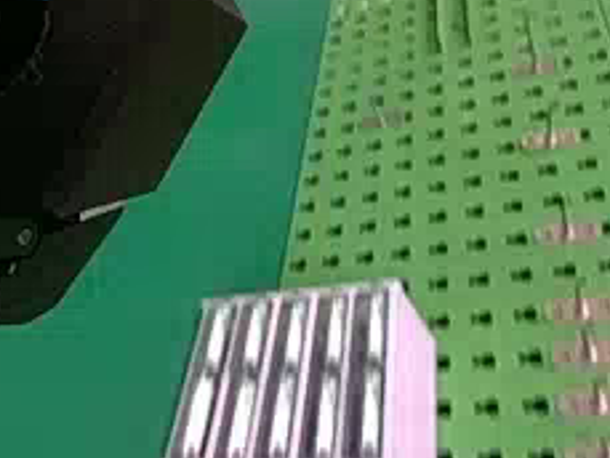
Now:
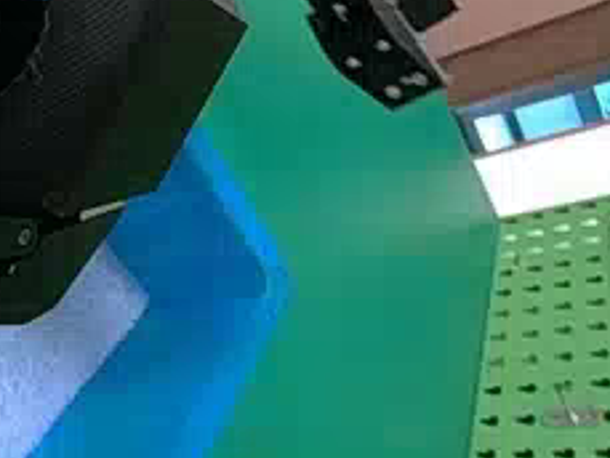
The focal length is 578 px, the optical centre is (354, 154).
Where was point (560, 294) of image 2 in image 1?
[380, 35]
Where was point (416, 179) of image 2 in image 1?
out of view
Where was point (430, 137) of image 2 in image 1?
out of view
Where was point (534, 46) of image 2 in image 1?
out of view
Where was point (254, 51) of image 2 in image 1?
out of view
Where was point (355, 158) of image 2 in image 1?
out of view
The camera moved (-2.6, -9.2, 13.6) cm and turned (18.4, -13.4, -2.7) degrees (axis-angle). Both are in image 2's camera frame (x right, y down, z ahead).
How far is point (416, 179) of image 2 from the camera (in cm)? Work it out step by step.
In image 1: out of view, so can't triangulate
Estimated depth ≈ 83.9 cm
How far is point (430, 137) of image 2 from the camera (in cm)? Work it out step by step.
In image 1: out of view, so can't triangulate
Estimated depth ≈ 92.9 cm
